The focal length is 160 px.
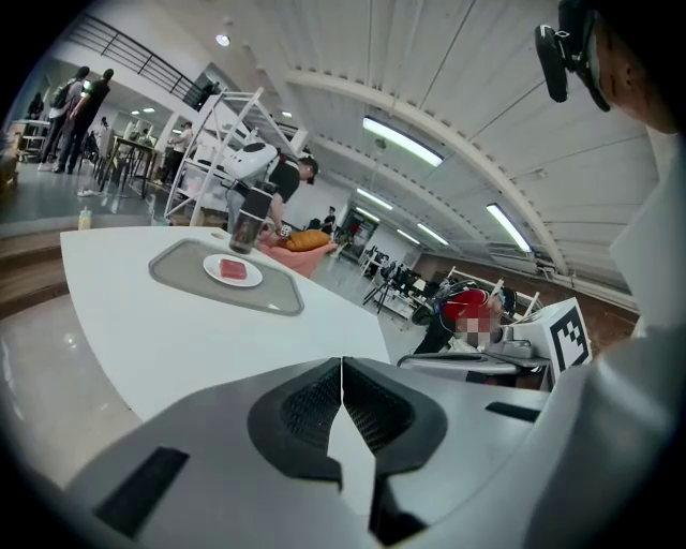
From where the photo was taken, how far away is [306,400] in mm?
66

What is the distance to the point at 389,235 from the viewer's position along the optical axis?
449.2 cm

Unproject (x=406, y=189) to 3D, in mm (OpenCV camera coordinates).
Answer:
(1511, -2009, 3372)

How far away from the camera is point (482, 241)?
3.28m

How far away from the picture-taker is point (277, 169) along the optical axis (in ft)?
3.88

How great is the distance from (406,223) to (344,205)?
187.6 cm

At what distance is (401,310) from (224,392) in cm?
398.4

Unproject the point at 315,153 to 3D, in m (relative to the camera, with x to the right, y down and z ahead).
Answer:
(-0.706, -3.279, 3.744)

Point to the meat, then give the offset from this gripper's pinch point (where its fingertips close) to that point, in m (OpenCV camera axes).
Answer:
[230,268], offset (-0.256, -0.068, 0.212)

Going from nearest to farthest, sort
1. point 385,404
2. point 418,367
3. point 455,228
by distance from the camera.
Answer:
1. point 385,404
2. point 418,367
3. point 455,228

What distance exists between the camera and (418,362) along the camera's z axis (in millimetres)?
131

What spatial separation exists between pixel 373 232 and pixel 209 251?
4.43 m

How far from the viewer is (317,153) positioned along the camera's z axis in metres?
3.70

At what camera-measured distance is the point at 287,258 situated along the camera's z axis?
1.70 meters

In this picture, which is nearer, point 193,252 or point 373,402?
point 373,402

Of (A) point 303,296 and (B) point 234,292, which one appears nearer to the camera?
(B) point 234,292

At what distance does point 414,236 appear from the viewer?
4.47 meters

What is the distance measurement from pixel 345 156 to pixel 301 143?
1040 millimetres
